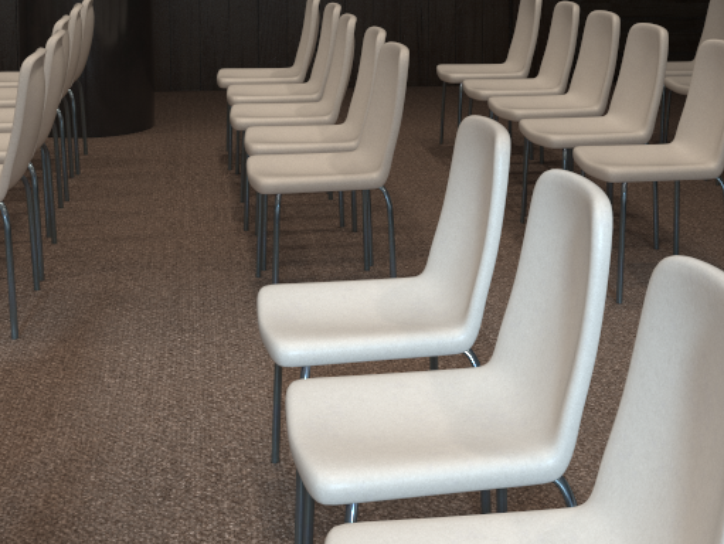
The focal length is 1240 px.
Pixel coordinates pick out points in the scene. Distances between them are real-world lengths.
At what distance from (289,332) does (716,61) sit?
2494mm

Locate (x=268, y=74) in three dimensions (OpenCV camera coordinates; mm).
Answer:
(-514, -1073, 6740)

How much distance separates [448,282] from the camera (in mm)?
3013

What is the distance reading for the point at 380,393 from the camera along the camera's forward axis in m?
2.45

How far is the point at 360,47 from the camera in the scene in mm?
9224

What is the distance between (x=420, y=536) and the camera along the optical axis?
6.30 feet

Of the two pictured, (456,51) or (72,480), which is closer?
(72,480)

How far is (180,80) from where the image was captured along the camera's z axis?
9093 mm

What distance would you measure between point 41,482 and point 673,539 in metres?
1.83

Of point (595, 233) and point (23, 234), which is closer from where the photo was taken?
point (595, 233)

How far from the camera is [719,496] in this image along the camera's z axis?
1.66 meters

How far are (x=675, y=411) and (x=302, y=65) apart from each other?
487 cm

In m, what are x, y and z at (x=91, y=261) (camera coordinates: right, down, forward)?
(-1.05, -0.05, 4.95)

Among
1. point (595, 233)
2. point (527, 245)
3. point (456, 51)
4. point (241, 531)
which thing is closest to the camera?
point (595, 233)

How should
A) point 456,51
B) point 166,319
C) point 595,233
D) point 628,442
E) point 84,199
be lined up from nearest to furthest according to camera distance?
1. point 628,442
2. point 595,233
3. point 166,319
4. point 84,199
5. point 456,51

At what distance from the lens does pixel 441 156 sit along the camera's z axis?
687 centimetres

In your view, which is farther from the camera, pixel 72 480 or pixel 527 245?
pixel 72 480

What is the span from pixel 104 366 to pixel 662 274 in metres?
2.41

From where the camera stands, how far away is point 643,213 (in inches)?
222

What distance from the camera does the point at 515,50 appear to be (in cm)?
700

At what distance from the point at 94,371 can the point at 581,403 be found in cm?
206

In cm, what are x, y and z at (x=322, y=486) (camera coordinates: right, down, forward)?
(-6, 34, 210)

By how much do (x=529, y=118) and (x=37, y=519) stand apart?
3.16 meters
